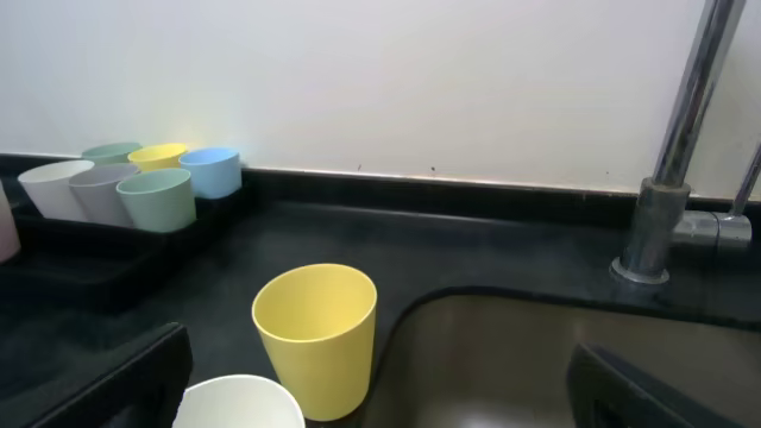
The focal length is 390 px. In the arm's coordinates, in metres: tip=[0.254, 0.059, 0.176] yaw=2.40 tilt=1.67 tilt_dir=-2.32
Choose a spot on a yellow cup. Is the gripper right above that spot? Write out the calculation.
Yellow cup: at (313, 313)
Where the gripper would land: below the image
Offset right in the image ~ -0.070 m
Offset up in the image ~ 0.147 m
Image right, in the arm's axes = (cos(yaw), sin(yaw)) = (cos(2.40), sin(2.40)) = (-0.737, 0.675)
Image up, in the arm's axes = (-sin(yaw), cos(yaw)) = (-0.675, -0.737)
Move = offset right * image right + offset up * image up = -0.070 * (-0.737, 0.675) + 0.147 * (-0.675, -0.737) = (-0.048, -0.156) m
New position = tip + move = (0.254, 0.059) + (-0.048, -0.156) = (0.206, -0.097) m
Length of the move = sqrt((-0.048)**2 + (-0.156)**2) = 0.163 m
Lined up (within 0.02 m)? 0.163 >= 0.02, so no
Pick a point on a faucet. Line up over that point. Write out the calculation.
Faucet: at (661, 221)
Where the gripper would land: below the image
Offset right in the image ~ 0.239 m
Offset up in the image ~ 0.261 m
Image right, in the arm's axes = (cos(yaw), sin(yaw)) = (cos(2.40), sin(2.40)) = (-0.737, 0.675)
Image up, in the arm's axes = (-sin(yaw), cos(yaw)) = (-0.675, -0.737)
Move = offset right * image right + offset up * image up = 0.239 * (-0.737, 0.675) + 0.261 * (-0.675, -0.737) = (-0.352, -0.031) m
New position = tip + move = (0.254, 0.059) + (-0.352, -0.031) = (-0.098, 0.028) m
Length of the move = sqrt((-0.352)**2 + (-0.031)**2) = 0.353 m
Lined up before the move (within 0.02 m)? 0.353 >= 0.02, so no
